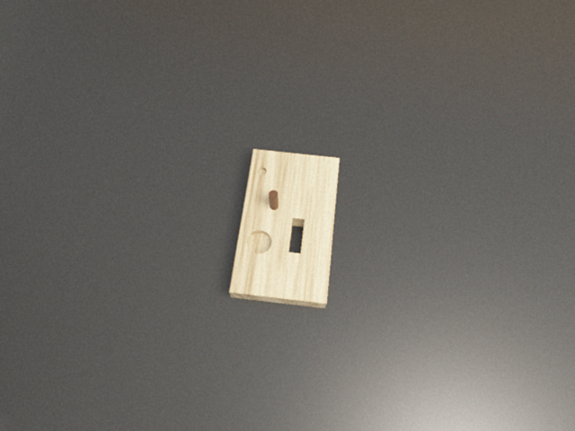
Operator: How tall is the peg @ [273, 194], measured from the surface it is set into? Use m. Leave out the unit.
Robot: 0.02
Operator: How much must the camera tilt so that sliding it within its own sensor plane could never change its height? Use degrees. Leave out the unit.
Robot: 23
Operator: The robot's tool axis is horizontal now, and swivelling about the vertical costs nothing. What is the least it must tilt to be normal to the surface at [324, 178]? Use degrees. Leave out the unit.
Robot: 90
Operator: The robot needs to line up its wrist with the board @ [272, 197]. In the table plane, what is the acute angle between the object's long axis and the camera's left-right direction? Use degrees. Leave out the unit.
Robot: 83
